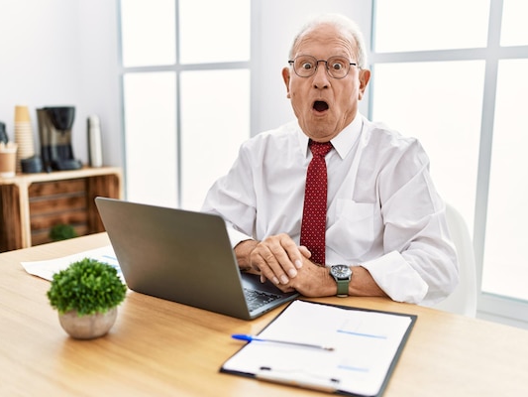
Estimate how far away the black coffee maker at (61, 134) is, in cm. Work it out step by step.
Edge pixels: (54, 106), (62, 170)
True span across the line of sight ≈ 37.4 cm
Span in pixels = √((62 - 54)² + (170 - 106)²) = 64 px
Focal length ≈ 560 px
Distance from the camera = focal length × true span / span in pixels = 560 × 37.4 / 64 = 327.2 cm
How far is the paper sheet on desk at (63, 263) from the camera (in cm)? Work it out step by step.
Edge pixels: (21, 263), (119, 265)
True span across the line of sight ≈ 26.8 cm
Span in pixels = √((119 - 21)² + (265 - 263)²) = 98 px
Distance from the camera = focal length × true span / span in pixels = 560 × 26.8 / 98 = 153.1 cm
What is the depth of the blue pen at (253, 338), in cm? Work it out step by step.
Edge pixels: (231, 336), (333, 351)
True span across the line of sight ≈ 18.5 cm
Span in pixels = √((333 - 231)² + (351 - 336)²) = 103 px
Distance from the camera = focal length × true span / span in pixels = 560 × 18.5 / 103 = 100.6 cm
